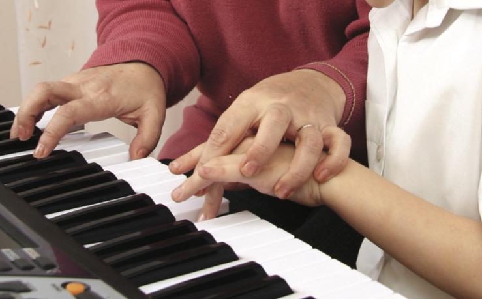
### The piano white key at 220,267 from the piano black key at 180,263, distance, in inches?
about 1.1 inches

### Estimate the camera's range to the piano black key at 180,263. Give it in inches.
about 32.4 inches

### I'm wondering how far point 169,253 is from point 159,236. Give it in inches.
about 1.1 inches

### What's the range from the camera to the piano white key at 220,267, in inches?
about 32.5 inches

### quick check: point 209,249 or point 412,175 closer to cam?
point 209,249

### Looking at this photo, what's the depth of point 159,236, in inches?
about 33.9 inches

